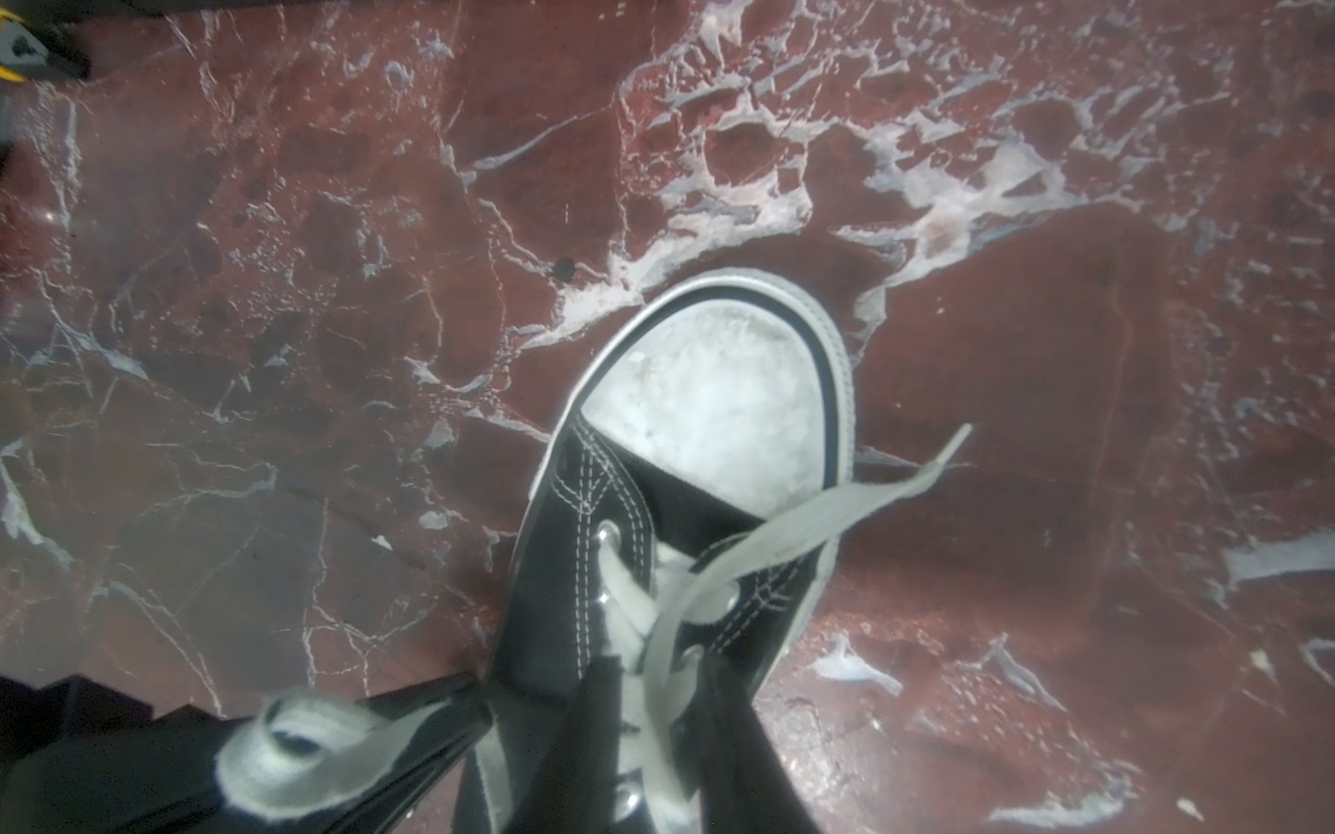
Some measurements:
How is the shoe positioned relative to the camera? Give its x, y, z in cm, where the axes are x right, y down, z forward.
(0.9, 2.0, 11.7)
